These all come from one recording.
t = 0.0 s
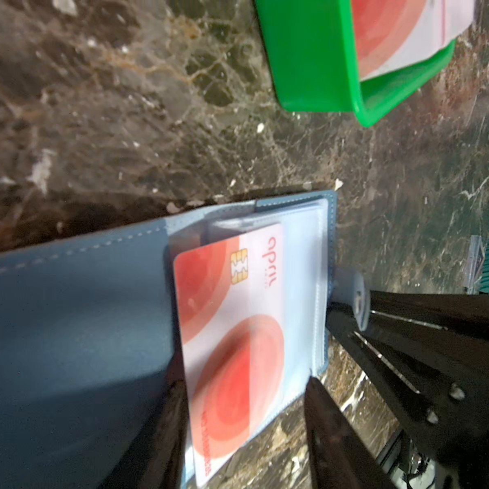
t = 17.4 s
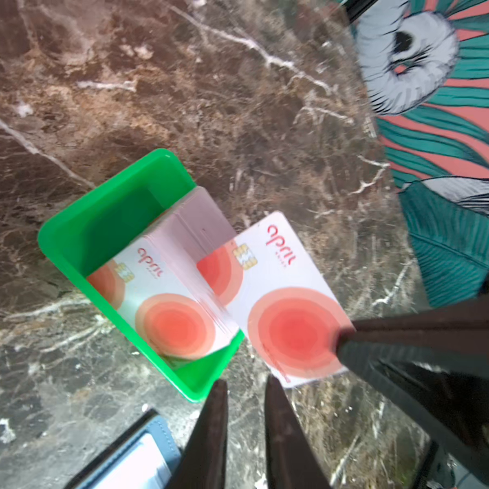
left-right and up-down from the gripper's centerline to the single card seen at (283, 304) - right: 1.8cm, up: 0.8cm
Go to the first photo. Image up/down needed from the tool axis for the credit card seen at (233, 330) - up
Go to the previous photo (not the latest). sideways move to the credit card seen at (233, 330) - left: 0.4cm
